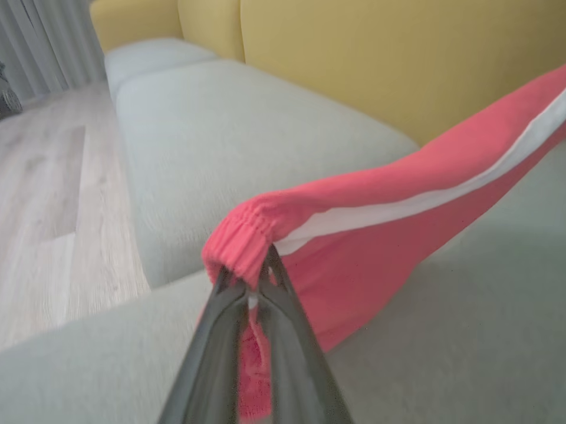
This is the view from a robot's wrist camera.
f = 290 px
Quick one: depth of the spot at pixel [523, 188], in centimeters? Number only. 38.9
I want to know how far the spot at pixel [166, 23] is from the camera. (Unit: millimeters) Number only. 2107
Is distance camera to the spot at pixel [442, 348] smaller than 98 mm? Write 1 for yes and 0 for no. 0
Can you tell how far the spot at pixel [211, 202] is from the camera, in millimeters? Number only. 442
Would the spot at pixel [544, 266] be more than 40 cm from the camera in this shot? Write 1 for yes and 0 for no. 0
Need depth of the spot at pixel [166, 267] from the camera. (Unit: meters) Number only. 0.414
